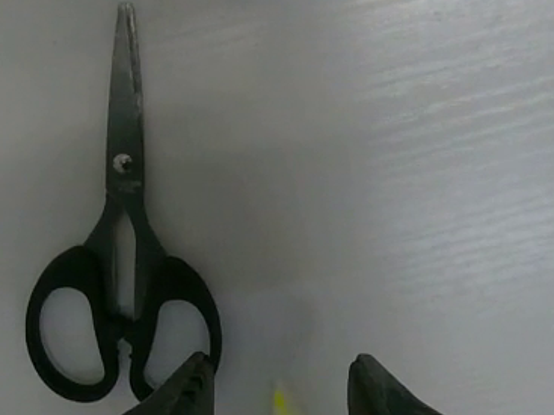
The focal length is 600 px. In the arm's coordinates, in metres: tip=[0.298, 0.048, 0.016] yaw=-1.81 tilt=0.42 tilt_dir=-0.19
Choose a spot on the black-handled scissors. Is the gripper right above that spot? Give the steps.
Black-handled scissors: at (88, 266)
Going straight down, the gripper lands at: (282, 313)
Error right in the image ≈ -0.054 m
Error up in the image ≈ 0.017 m
Image right, in the arm's axes = (cos(yaw), sin(yaw)) = (cos(-1.81), sin(-1.81)) = (-0.237, -0.972)
Image up, in the arm's axes = (-sin(yaw), cos(yaw)) = (0.972, -0.237)
Move = error right × image right + error up × image up = -0.054 × (-0.237, -0.972) + 0.017 × (0.972, -0.237) = (0.029, 0.048) m
New position = tip + move = (0.298, 0.048) + (0.029, 0.048) = (0.327, 0.096) m
Length of the move = √(0.029² + 0.048²) = 0.056 m
Lined up (within 0.02 m)? 0.056 ≥ 0.02, so no
